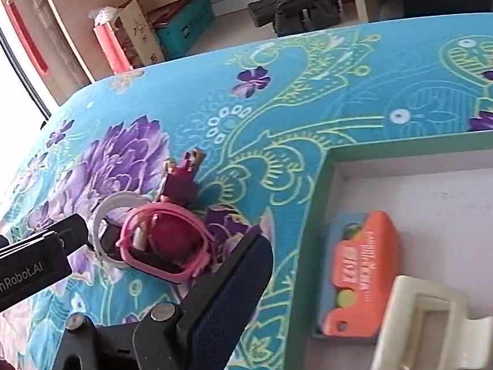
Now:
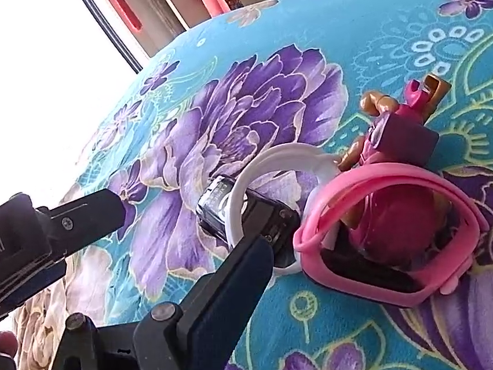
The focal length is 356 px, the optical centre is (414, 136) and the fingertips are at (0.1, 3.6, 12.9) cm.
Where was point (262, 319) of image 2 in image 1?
[115, 297]
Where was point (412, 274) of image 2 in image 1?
[180, 264]
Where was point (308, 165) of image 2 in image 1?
[135, 204]
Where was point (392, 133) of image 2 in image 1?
[169, 185]
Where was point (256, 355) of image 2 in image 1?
[112, 318]
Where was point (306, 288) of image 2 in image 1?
[136, 277]
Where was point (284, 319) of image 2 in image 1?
[126, 296]
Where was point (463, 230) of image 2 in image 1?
[203, 242]
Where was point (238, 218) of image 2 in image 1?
[98, 234]
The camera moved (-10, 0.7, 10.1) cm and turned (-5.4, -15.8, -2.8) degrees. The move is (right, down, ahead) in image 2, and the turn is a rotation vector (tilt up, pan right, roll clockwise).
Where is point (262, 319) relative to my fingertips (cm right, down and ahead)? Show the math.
Match in image 1: (115, 297)
Lens distortion: too large to triangulate
Estimated depth: about 13.4 cm
Right of the camera: about -6.8 cm
Down from the camera: about 8.2 cm
From the fingertips = (right, down, depth) - fingertips = (-6.8, 8.2, 13.4) - (0.1, 3.6, 12.9) = (-6.9, 4.6, 0.5) cm
Between the fingers? no
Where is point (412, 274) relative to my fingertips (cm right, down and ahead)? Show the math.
Match in image 1: (180, 264)
Lens distortion: too large to triangulate
Estimated depth: about 12.9 cm
Right of the camera: about -0.1 cm
Down from the camera: about 5.3 cm
From the fingertips = (right, down, depth) - fingertips = (-0.1, 5.3, 12.9) - (0.1, 3.6, 12.9) = (-0.2, 1.7, 0.0) cm
Between the fingers? maybe
